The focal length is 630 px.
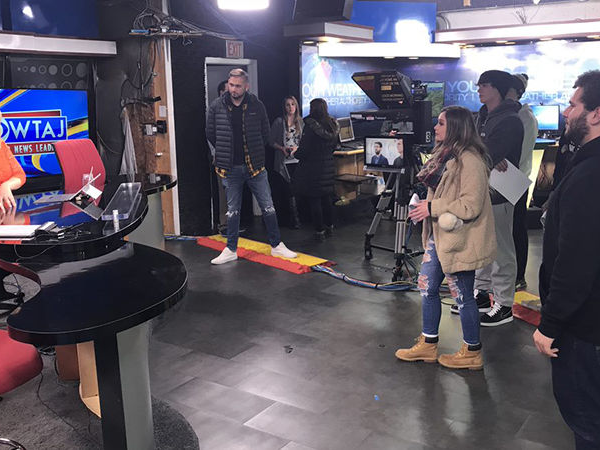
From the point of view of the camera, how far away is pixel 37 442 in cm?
283

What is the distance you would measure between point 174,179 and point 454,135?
7.63ft

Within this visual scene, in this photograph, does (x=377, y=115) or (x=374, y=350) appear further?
(x=377, y=115)

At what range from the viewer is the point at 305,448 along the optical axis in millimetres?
2714

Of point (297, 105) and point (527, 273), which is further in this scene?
point (297, 105)

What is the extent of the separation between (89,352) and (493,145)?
2.65m

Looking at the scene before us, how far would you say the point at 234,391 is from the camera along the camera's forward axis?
3271mm

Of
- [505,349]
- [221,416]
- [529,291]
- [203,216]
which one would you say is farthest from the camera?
[203,216]

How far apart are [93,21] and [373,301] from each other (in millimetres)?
4438

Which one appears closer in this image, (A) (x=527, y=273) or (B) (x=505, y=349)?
(B) (x=505, y=349)

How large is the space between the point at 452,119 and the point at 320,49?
5.51 metres

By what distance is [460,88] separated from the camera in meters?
10.1

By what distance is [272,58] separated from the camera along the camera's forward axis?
24.8 feet

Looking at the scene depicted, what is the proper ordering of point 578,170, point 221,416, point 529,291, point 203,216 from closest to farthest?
1. point 578,170
2. point 221,416
3. point 529,291
4. point 203,216

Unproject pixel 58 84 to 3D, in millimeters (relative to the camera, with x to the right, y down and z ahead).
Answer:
(-2525, -1471, 6663)

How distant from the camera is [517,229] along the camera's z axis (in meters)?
4.52

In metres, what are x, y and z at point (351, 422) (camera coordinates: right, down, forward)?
(0.24, 0.92, 2.93)

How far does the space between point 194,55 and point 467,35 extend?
14.6ft

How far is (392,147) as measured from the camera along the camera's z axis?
5095 millimetres

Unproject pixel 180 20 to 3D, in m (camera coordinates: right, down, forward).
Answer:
(-1.23, -2.11, 6.53)

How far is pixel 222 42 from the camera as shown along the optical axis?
6.93m

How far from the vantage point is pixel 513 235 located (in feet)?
14.9

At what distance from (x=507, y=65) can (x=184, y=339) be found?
7634 millimetres
